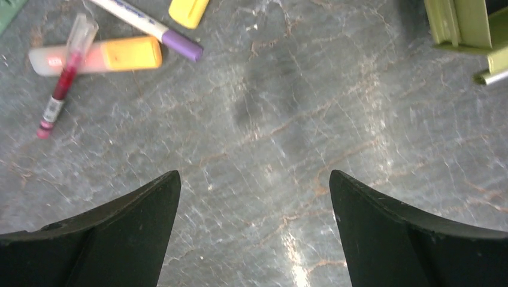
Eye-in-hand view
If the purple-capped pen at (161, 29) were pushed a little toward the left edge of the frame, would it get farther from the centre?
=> Yes.
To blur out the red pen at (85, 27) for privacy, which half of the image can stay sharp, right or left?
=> Right.
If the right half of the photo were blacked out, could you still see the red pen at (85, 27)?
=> Yes.
